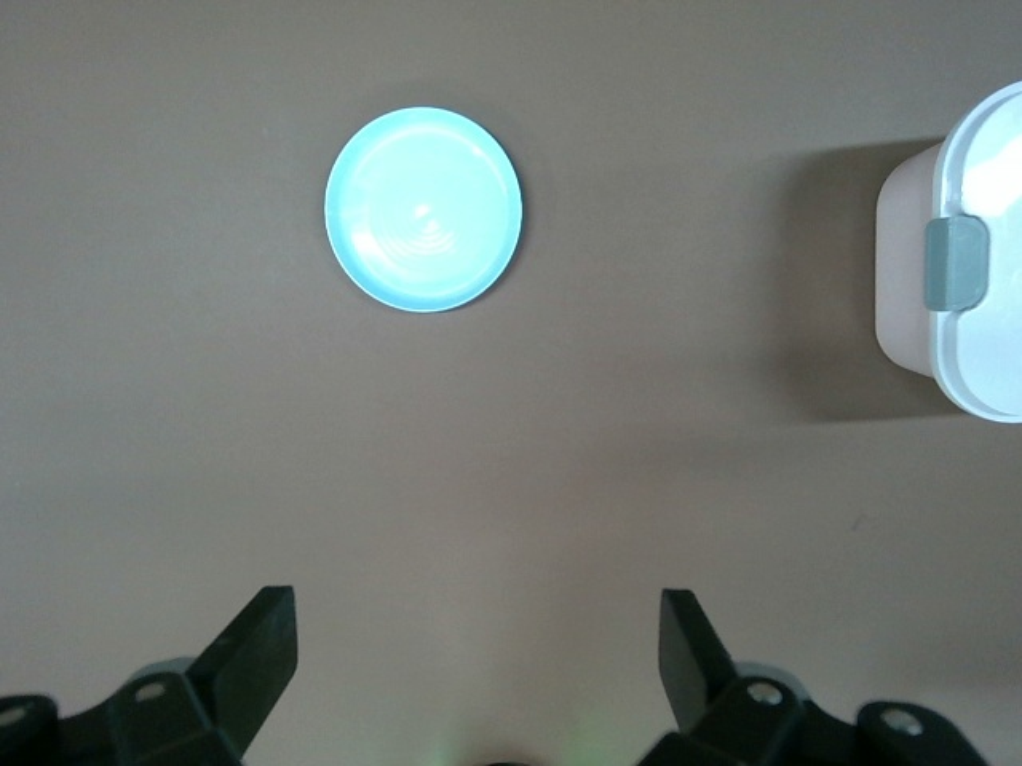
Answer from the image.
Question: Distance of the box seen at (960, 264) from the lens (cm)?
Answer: Looks like 42.7 centimetres.

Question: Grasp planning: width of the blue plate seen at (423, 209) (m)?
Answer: The blue plate seen at (423, 209): about 0.186 metres.

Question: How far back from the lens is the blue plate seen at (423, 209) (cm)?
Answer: Somewhere near 58.4 centimetres.

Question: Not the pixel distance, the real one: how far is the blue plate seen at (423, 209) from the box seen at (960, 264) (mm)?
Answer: Around 435 millimetres.

